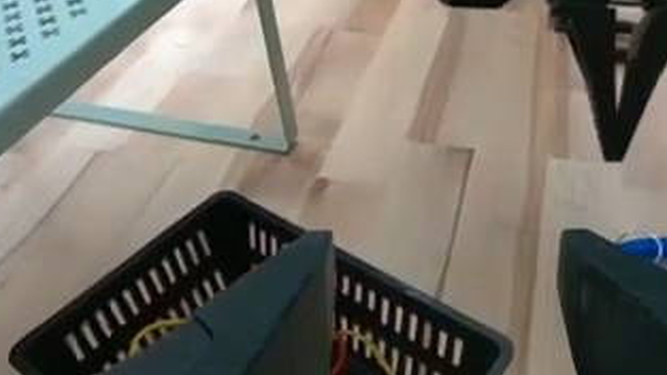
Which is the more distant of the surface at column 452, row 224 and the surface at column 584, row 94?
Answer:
The surface at column 584, row 94
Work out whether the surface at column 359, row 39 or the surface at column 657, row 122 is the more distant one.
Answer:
The surface at column 359, row 39
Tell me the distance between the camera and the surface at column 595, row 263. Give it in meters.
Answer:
0.091 meters
